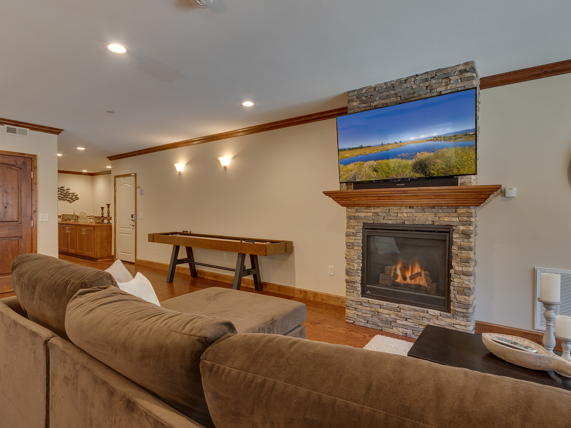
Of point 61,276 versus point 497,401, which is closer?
point 497,401

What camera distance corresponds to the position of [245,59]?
2.63 meters

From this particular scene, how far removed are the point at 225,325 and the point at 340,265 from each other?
3286mm

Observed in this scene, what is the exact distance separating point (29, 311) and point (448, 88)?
332 centimetres

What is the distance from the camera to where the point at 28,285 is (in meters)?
1.38

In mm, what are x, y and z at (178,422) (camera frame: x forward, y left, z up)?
(680, 230, -446)

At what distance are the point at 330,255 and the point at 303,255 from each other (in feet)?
1.34

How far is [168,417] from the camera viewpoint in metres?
0.69

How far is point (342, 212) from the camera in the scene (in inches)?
155

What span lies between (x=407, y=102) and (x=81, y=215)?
8523 mm

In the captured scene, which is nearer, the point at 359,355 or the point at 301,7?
the point at 359,355

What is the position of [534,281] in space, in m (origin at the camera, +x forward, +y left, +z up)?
(2.82, -2.13, -0.58)

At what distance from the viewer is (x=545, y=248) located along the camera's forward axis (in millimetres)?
2779

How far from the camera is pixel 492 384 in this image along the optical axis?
47 cm

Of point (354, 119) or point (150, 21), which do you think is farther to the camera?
point (354, 119)

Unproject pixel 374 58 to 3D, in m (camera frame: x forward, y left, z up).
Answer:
(2.64, -0.72, 1.27)

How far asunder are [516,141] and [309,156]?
7.11 feet

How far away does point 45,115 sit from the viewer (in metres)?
4.12

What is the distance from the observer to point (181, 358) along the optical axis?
73 cm

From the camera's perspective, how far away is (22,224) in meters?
4.46

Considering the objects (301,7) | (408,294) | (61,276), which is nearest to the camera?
(61,276)

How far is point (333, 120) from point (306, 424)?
12.5 ft

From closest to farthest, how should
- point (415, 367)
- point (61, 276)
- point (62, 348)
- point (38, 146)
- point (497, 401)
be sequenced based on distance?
point (497, 401) → point (415, 367) → point (62, 348) → point (61, 276) → point (38, 146)
